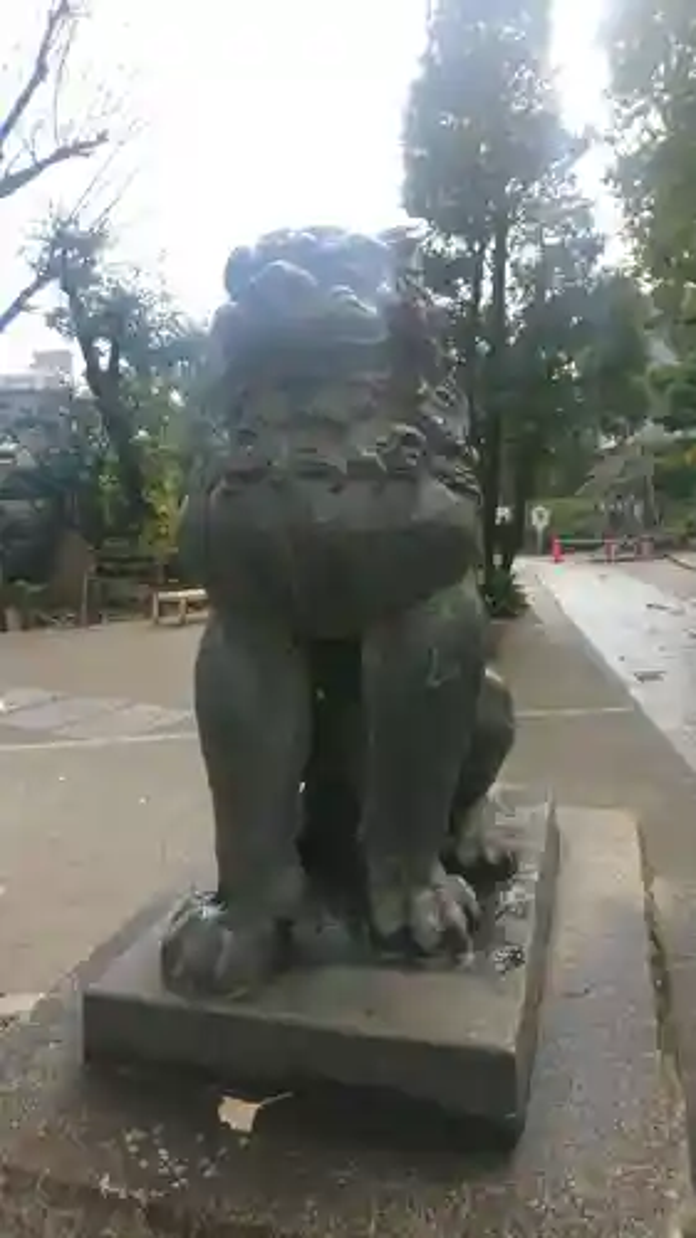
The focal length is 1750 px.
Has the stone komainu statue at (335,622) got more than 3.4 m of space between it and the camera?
no

